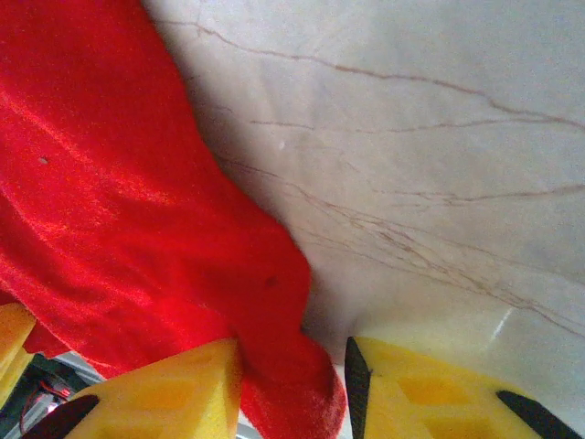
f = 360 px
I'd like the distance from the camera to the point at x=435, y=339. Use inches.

3.1 inches

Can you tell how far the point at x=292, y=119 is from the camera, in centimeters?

6.0 centimeters

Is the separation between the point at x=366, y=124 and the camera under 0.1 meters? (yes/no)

yes

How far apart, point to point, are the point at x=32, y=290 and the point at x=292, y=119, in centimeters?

12.7 centimeters

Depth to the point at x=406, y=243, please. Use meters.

0.066 meters

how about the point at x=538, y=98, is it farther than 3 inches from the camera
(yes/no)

no

